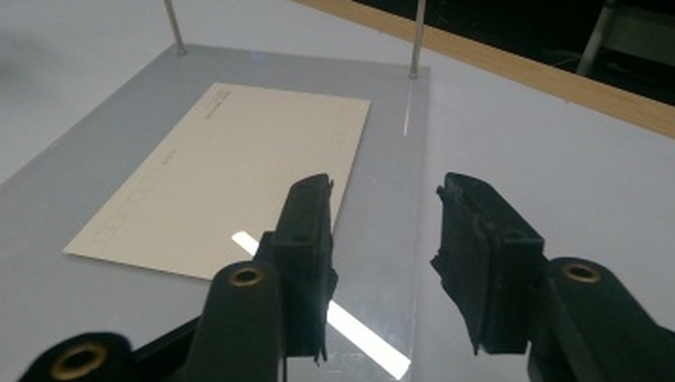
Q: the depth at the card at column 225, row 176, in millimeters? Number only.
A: 261
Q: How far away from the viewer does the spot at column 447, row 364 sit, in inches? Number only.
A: 6.9
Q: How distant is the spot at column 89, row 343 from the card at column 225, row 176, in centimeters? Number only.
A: 20.7
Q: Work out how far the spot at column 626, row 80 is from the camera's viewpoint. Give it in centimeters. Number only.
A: 168.8
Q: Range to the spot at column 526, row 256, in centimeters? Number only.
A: 7.1
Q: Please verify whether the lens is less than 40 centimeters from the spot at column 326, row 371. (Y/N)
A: Y
